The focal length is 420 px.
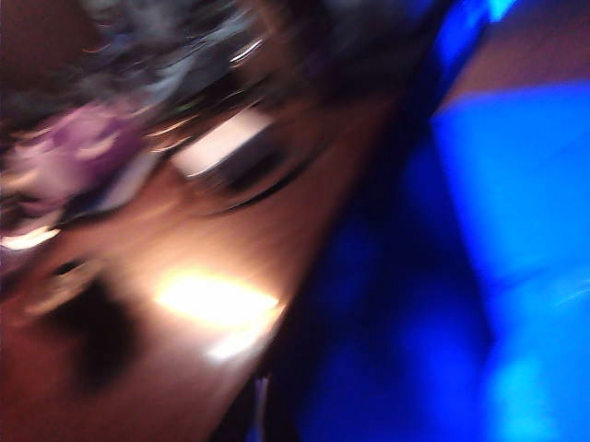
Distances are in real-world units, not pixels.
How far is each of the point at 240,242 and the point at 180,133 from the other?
1.105ft

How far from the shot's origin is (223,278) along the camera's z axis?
0.307 meters

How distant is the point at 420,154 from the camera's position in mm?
401

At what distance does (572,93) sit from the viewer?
0.783ft

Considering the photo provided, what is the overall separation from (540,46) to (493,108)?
0.071m

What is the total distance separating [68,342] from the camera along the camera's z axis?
34.1 centimetres

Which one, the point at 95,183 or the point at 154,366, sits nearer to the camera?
the point at 154,366

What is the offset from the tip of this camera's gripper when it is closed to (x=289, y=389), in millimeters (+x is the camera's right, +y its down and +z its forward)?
(3, 64, 153)

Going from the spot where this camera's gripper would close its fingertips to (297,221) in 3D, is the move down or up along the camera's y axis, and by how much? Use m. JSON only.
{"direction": "up", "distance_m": 0.036}

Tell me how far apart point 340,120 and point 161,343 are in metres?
0.262

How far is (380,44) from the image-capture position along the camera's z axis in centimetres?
50.6

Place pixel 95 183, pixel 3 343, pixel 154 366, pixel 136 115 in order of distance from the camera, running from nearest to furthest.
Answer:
pixel 154 366 → pixel 3 343 → pixel 95 183 → pixel 136 115

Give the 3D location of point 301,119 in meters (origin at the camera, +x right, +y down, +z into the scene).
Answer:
(0.002, -0.110, 0.459)

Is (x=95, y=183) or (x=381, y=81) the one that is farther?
(x=95, y=183)

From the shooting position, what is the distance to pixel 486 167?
0.991 ft

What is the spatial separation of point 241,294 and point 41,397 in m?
0.168

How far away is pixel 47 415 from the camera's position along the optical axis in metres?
0.286

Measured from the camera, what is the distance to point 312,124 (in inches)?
17.21

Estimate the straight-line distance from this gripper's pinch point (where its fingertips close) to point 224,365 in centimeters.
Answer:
16.0

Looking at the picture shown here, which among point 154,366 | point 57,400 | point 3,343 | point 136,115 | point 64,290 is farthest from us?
point 136,115

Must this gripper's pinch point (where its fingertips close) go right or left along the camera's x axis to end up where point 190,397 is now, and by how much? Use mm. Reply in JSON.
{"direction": "left", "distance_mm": 53}

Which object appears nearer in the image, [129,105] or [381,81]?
[381,81]

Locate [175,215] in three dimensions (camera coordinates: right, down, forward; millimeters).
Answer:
(-126, -5, 425)

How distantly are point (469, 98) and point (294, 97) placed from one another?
260mm

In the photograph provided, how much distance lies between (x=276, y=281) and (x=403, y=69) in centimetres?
28.3

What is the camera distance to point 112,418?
0.255 metres

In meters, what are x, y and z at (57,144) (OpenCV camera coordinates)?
(-0.305, -0.095, 0.530)
